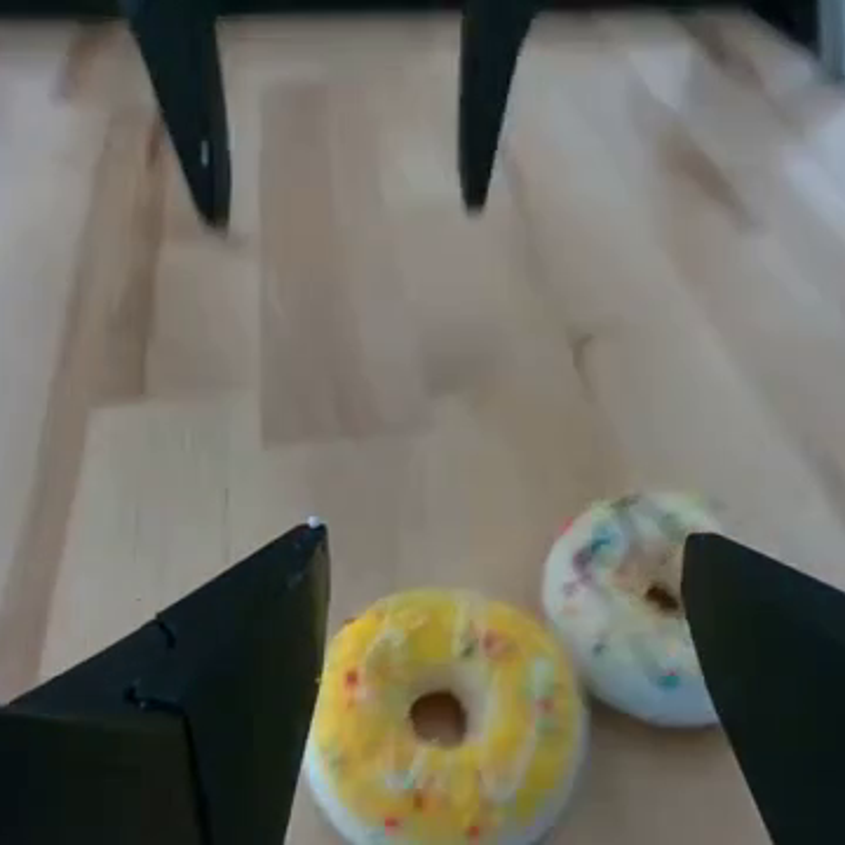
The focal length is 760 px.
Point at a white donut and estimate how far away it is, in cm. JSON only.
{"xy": [611, 595], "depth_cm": 14.3}
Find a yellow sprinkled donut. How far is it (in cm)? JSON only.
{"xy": [407, 787], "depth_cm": 11.8}
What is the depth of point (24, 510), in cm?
17.3
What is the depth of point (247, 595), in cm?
8.0
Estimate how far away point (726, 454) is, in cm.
19.5
